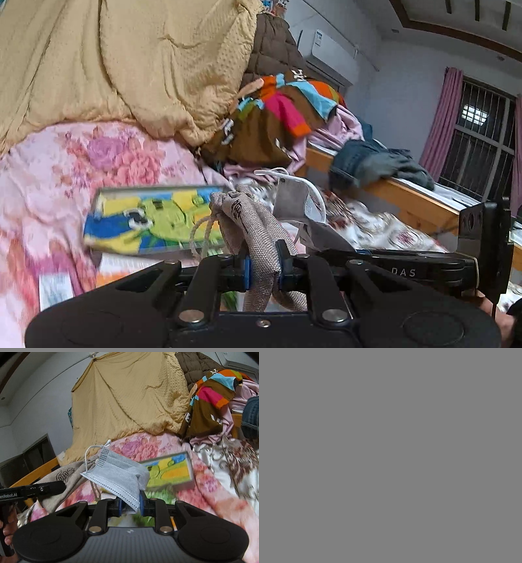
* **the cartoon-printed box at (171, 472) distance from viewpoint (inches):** 18.8
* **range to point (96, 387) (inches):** 41.4
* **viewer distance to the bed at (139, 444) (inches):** 30.6
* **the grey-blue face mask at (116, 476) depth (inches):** 5.4
